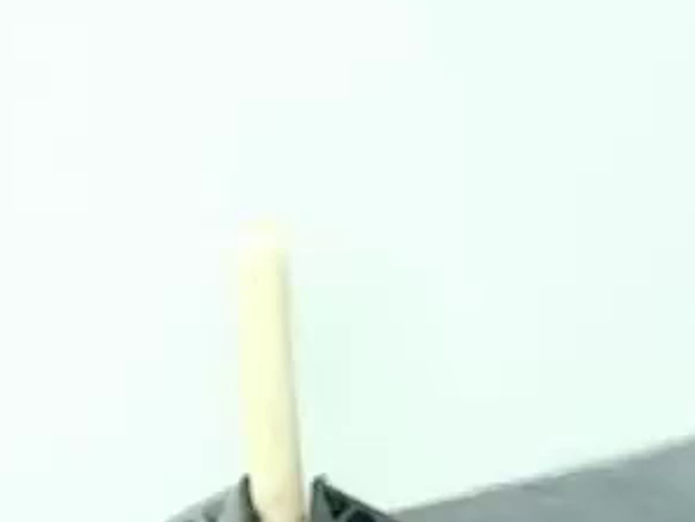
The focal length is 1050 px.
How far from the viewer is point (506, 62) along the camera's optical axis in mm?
407

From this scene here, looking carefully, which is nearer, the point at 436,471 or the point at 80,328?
the point at 80,328

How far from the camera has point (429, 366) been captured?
1.553 ft

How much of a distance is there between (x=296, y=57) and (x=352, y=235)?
7.9 centimetres

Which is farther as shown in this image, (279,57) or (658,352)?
(658,352)

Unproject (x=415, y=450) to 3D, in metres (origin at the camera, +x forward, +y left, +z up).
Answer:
(0.496, -0.032, -0.090)

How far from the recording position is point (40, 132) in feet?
1.217

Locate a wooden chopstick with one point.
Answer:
[267, 356]

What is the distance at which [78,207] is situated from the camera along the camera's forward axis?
389mm

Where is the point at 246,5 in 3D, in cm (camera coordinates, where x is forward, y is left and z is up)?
(36.9, 3.5, 8.7)

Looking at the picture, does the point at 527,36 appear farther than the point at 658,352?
No

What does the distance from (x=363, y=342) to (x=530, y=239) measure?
0.084 meters

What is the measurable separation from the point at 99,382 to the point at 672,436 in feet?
0.924

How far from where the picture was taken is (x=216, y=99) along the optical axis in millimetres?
384

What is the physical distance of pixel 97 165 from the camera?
383 millimetres

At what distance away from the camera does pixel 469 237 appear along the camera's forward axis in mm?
444

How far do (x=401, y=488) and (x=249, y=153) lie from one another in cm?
19.6

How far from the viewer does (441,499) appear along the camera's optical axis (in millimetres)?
501
